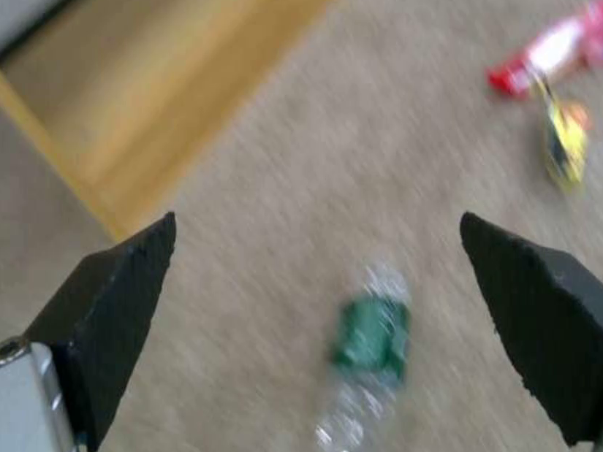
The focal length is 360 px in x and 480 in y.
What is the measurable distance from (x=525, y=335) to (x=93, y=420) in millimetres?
107

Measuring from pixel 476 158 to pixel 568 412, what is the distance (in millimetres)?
370

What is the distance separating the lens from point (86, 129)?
0.47 m

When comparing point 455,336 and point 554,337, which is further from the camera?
point 455,336

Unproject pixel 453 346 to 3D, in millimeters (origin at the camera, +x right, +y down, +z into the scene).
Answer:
(139, 83, 327)

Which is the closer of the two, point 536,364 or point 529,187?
point 536,364

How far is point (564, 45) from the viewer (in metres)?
0.42

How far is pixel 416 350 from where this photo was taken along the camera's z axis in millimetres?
333

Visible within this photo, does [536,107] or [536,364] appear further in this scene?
[536,107]

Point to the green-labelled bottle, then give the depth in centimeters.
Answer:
[367, 338], 33.0 centimeters

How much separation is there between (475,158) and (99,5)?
665 millimetres

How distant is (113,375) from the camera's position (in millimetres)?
83

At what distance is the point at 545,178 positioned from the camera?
0.38 m

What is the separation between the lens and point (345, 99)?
20.16 inches

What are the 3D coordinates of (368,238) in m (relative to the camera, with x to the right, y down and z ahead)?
(0.074, 0.010, 0.401)

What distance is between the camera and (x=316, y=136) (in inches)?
19.41

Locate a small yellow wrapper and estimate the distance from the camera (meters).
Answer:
(565, 145), 0.367 meters

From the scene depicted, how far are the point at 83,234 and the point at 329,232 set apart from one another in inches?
14.60

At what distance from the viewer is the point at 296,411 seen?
1.097ft
